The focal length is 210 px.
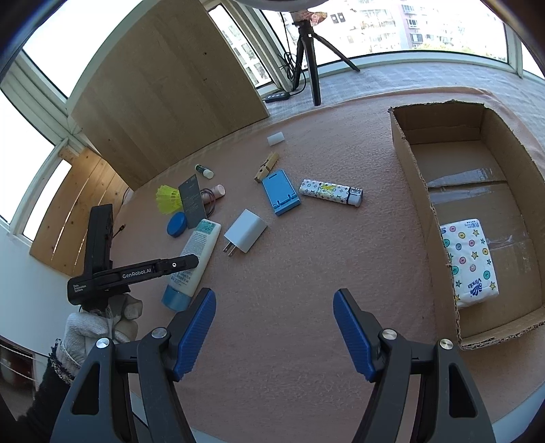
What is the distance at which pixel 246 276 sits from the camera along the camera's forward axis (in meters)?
0.255

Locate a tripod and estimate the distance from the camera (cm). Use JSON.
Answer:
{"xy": [310, 58], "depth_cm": 30.1}

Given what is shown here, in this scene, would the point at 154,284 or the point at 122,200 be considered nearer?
the point at 154,284

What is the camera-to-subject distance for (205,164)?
436mm

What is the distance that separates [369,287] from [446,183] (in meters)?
0.157

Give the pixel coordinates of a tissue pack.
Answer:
(470, 262)

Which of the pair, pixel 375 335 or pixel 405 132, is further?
pixel 405 132

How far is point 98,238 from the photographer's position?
0.575 ft

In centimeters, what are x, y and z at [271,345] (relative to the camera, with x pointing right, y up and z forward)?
(-0.2, -11.5, 20.1)

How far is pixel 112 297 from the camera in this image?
18.7 cm

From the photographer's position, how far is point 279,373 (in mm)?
182

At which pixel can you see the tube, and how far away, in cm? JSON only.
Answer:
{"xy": [204, 242], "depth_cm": 29.0}

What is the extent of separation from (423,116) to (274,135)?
0.826 feet

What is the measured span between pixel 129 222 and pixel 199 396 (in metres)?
0.528

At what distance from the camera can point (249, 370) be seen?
0.197 m

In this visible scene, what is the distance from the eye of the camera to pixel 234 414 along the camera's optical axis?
174 millimetres

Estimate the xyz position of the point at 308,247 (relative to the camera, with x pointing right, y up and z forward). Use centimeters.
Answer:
(3.9, -1.2, 23.5)

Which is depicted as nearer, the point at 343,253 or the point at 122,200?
the point at 343,253

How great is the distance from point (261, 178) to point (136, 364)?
293 mm

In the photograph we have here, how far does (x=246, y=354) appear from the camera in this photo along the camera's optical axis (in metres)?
0.207

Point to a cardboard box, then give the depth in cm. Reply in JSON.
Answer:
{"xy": [415, 191], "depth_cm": 17.6}
